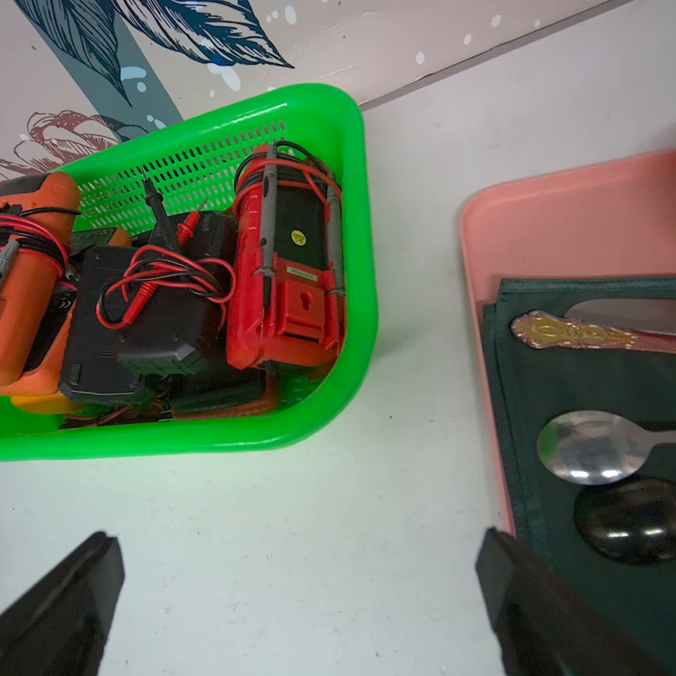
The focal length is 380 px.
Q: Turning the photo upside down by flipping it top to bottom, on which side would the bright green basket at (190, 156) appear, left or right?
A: left
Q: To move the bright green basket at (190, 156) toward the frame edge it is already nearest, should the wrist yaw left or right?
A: right
